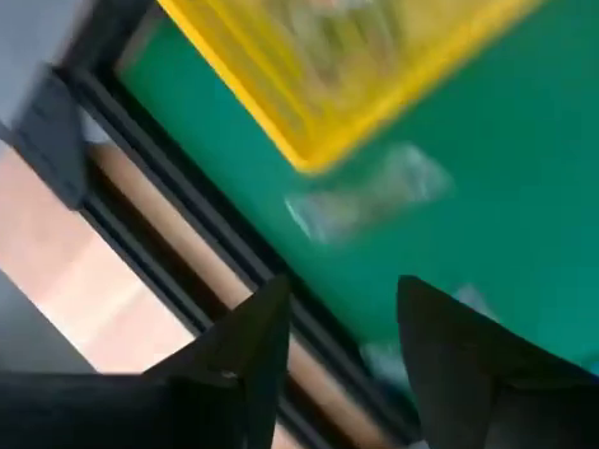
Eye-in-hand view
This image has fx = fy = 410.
Q1. From the camera's point of view, how much farther is the spot at pixel column 447, row 202 than the spot at pixel column 115, row 428? Answer in a sentence.
A1. Along the viewing axis, the spot at pixel column 447, row 202 lies beyond the spot at pixel column 115, row 428 by 172 mm.

Q2. Is the spot at pixel column 61, row 18 nearer to the camera than the spot at pixel column 527, row 265, or the other way round? Answer in a sentence.
A2. Of the spot at pixel column 527, row 265 and the spot at pixel column 61, row 18, the shallower in depth is the spot at pixel column 527, row 265.

Q3. Do you think the spot at pixel column 501, row 60 or the spot at pixel column 144, row 117 is closer to the camera? Answer in a sentence.
A3. Depth-wise, of the spot at pixel column 501, row 60 and the spot at pixel column 144, row 117, the nearer is the spot at pixel column 501, row 60.

Q4. What distance is the spot at pixel column 570, row 335 from the camera at? Answer in a sentence.
A4. The spot at pixel column 570, row 335 lies at roughly 207 mm from the camera.

Q5. distance from the spot at pixel column 501, row 60 to the spot at pixel column 115, row 428? Answer in a sentence.
A5. The direct distance between the spot at pixel column 501, row 60 and the spot at pixel column 115, row 428 works out to 205 mm.

Q6. How much is the distance from the spot at pixel column 61, row 18 to the spot at pixel column 527, row 265? Answer in a sentence.
A6. distance from the spot at pixel column 61, row 18 to the spot at pixel column 527, row 265 is roughly 291 mm

Q7. In three-dimensional space, how far apart are the spot at pixel column 570, row 335 and the spot at pixel column 447, row 202? Answer in a sentence.
A7. The distance separating the spot at pixel column 570, row 335 and the spot at pixel column 447, row 202 is roughly 93 mm.

